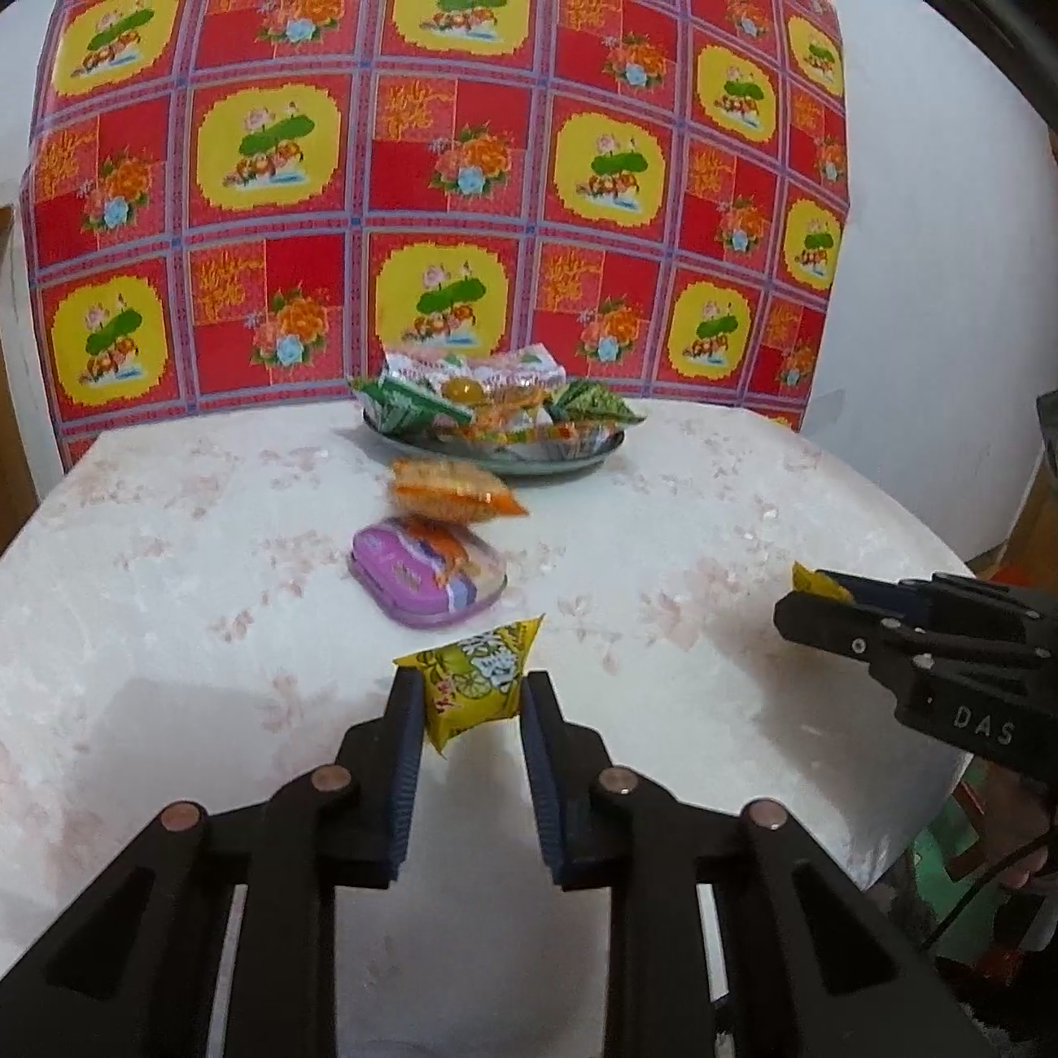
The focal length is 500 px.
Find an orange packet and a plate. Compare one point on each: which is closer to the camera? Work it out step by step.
Orange packet: at (452, 487), depth ≈ 17.6 cm
Plate: at (529, 468), depth ≈ 26.5 cm
Compare the depths: 17.6 < 26.5
Closer to the camera: orange packet
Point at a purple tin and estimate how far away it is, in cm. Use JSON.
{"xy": [423, 578], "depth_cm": 17.7}
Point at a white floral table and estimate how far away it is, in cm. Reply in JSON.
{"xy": [161, 651], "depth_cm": 15.7}
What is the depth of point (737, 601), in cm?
20.3
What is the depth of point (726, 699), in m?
0.16
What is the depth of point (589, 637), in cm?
18.1
